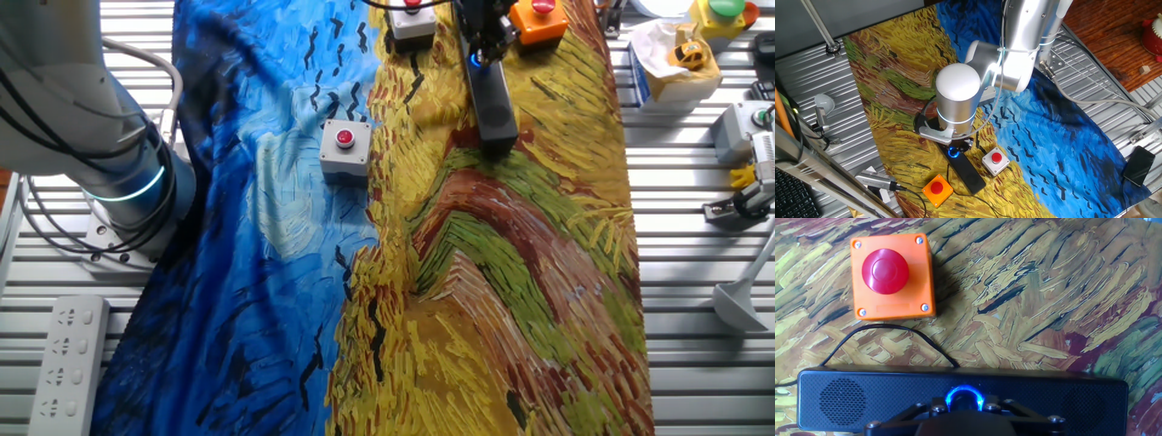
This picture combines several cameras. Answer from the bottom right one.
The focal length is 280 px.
From the camera's point of view, is the speaker at (x=846, y=396) more than 0.15 meters away? True or false?
true
Depth reading at the knob at (x=965, y=398)? Tell me briefly.
0.262 meters, roughly.
How far away does the red push button at (x=892, y=274) sit from the point where this was shot? Answer in a sentence.
I'd estimate 0.238 meters.
Estimate the distance from the camera to the spot at (x=779, y=378). Answer in a sentence.
The camera is 0.318 meters from the spot at (x=779, y=378).
How far apart are the knob at (x=965, y=398) and the speaker at (x=846, y=396) in real space, point to point? Answer in a sentence.
It's about 0.113 meters.
